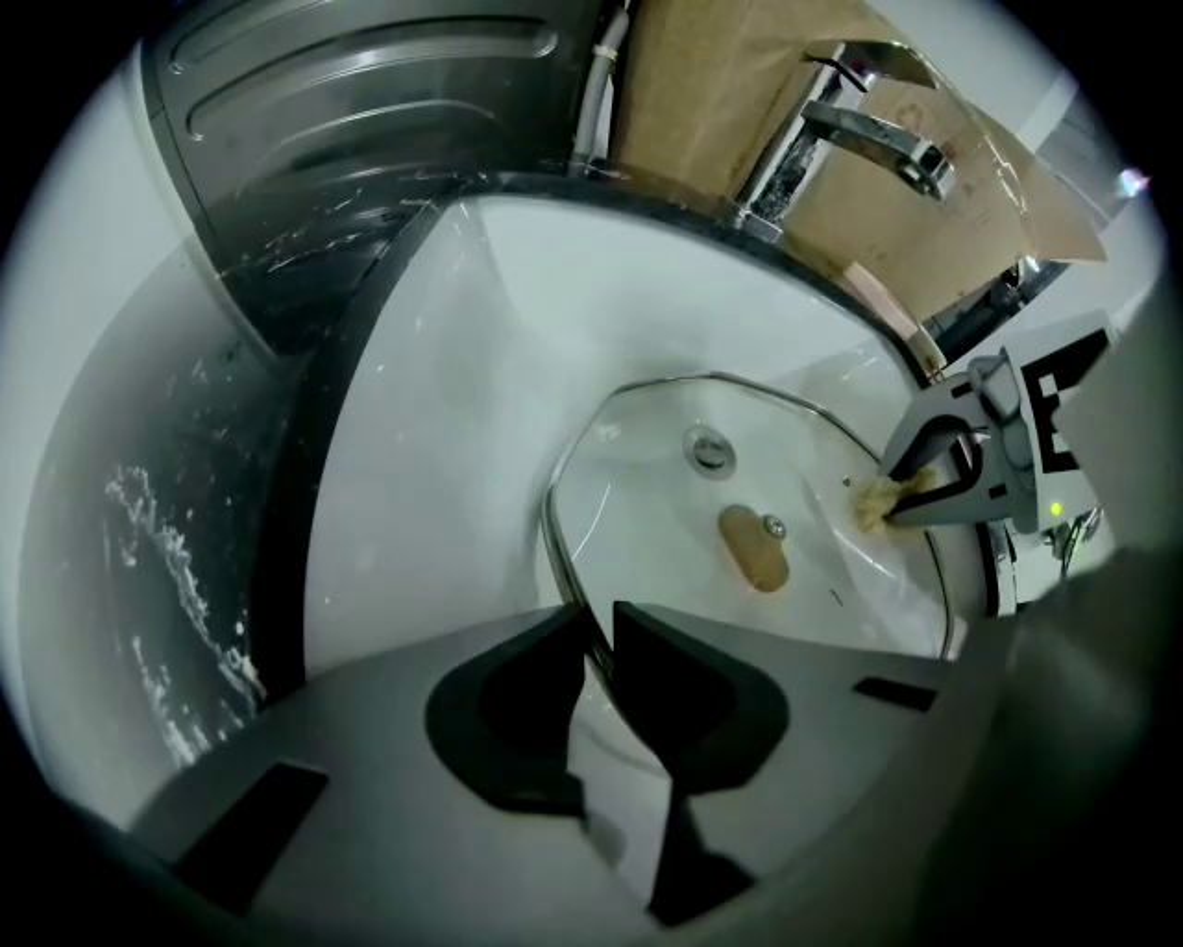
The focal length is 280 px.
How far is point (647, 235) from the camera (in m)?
0.15
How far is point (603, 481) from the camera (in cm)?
19.0
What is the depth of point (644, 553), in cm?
17.3
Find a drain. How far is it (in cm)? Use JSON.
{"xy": [708, 452], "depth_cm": 25.9}
